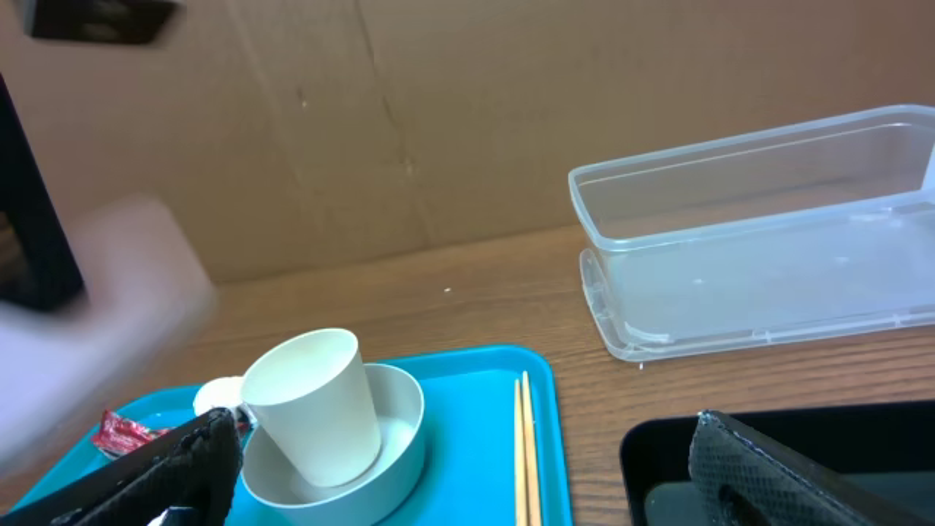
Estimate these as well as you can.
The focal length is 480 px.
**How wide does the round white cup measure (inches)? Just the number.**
2.7

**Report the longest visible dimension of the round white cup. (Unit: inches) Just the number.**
3.9

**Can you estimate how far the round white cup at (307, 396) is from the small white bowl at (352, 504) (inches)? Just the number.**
2.6

